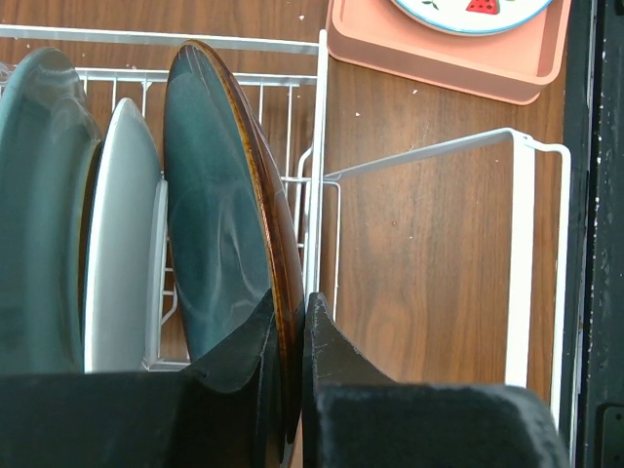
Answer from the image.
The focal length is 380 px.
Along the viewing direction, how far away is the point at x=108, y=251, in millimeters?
About 149 mm
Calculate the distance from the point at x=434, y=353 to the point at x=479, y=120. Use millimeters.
About 245 mm
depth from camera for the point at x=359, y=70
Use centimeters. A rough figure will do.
About 39 cm
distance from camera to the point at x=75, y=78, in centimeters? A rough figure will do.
About 21 cm
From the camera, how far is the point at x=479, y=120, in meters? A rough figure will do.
About 0.40 m
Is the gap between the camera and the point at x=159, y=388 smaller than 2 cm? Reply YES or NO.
NO
